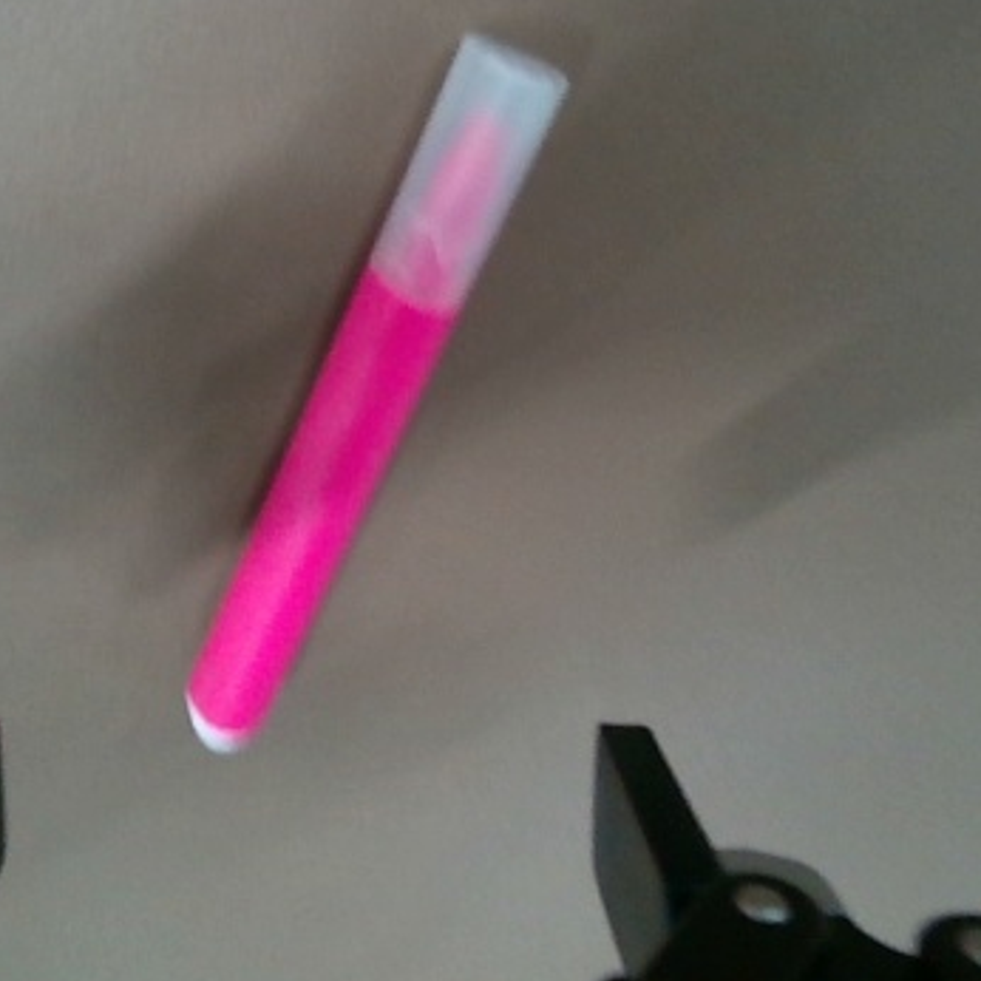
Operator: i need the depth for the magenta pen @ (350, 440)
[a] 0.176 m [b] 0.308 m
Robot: [a]
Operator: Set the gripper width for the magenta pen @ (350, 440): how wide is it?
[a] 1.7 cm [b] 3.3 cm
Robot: [a]
